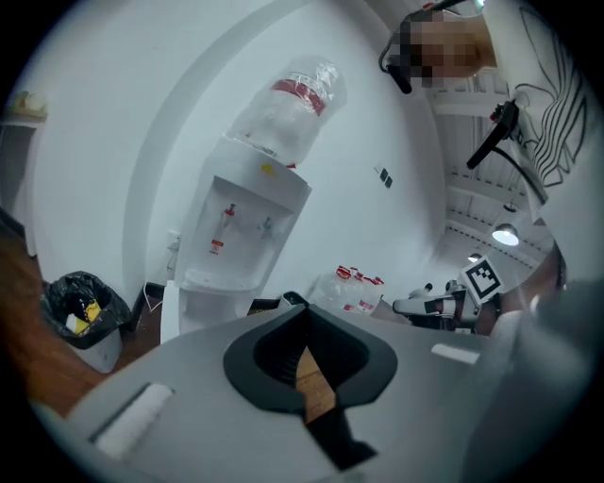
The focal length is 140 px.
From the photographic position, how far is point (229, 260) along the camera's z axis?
418 millimetres

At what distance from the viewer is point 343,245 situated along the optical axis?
108.7 cm

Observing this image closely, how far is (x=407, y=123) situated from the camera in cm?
95.6

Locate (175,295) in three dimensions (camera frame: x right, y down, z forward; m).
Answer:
(-0.386, 0.171, 0.328)

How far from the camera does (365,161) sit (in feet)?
2.94

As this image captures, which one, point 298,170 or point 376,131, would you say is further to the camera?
point 376,131

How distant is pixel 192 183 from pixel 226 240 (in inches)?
13.83

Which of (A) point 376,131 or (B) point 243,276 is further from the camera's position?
(A) point 376,131

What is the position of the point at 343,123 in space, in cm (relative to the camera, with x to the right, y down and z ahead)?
(25.2, -71.2, 71.0)

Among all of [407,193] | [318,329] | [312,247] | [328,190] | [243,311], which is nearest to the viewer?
[318,329]

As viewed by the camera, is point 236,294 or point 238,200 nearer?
point 238,200

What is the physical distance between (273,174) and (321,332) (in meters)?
0.37

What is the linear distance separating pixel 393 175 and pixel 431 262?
378.9 cm

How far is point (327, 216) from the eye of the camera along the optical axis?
909 mm

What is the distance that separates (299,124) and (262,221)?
0.32m

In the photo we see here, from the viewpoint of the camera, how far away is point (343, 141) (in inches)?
29.85

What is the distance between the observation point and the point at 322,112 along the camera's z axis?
0.38 m

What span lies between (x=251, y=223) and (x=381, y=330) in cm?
39.7

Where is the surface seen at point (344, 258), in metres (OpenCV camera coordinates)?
(0.354, 0.165, 1.161)

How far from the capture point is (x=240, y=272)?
44.6 cm

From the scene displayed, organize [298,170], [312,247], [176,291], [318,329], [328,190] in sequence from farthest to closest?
[312,247] → [328,190] → [298,170] → [176,291] → [318,329]

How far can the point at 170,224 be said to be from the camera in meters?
0.49

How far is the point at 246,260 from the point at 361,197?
3.026 ft
